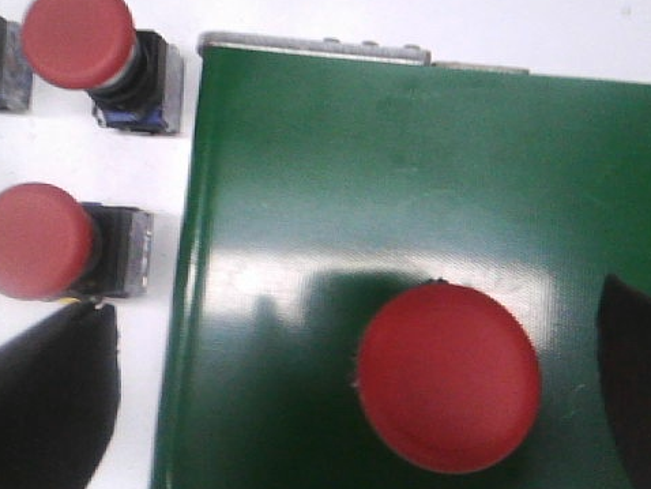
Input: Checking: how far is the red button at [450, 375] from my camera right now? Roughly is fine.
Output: about 13 cm
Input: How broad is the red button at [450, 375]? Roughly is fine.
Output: about 4 cm
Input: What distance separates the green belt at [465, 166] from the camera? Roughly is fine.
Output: about 22 cm
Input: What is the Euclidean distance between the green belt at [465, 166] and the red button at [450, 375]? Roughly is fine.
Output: about 10 cm
